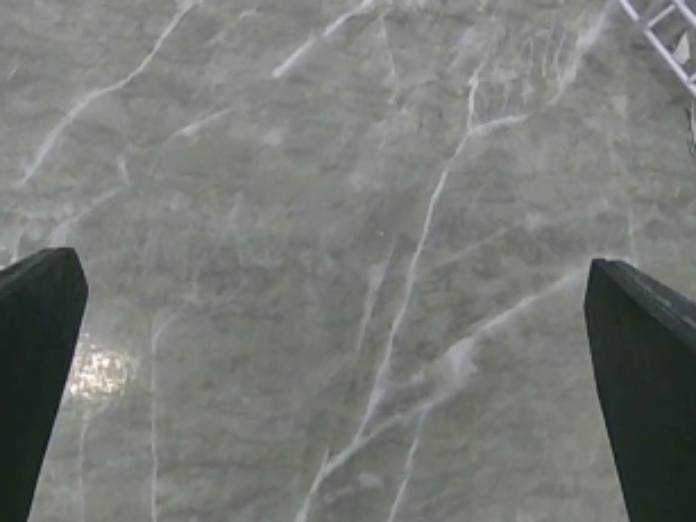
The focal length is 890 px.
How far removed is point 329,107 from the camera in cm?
35.0

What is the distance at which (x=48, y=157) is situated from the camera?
31.6 centimetres

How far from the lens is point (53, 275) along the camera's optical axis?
14.0 centimetres

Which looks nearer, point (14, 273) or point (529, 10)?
point (14, 273)

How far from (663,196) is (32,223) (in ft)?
0.845

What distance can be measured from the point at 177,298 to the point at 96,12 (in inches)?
4.53

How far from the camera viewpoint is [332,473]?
31.6cm

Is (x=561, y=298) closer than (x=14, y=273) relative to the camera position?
No

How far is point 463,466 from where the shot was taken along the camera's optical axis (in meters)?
0.330

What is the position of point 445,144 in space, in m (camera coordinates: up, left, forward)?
(0.048, -0.040, 0.360)

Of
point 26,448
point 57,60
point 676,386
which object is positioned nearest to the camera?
point 676,386

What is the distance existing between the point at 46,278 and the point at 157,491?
17.9cm

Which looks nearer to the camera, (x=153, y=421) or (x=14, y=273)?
(x=14, y=273)

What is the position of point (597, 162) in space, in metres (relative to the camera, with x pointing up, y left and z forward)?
(0.043, -0.107, 0.378)

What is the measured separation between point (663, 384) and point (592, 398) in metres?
0.247

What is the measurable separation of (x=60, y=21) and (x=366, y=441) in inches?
7.56

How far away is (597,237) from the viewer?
36.9 centimetres

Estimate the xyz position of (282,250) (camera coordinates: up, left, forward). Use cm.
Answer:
(0.4, 2.4, 33.1)

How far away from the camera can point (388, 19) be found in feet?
1.206

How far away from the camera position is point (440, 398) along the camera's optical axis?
0.334m

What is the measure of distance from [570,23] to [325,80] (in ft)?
0.402

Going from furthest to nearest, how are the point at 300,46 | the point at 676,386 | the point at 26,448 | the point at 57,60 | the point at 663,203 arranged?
1. the point at 663,203
2. the point at 300,46
3. the point at 57,60
4. the point at 26,448
5. the point at 676,386

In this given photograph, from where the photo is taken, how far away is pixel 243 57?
34.6cm
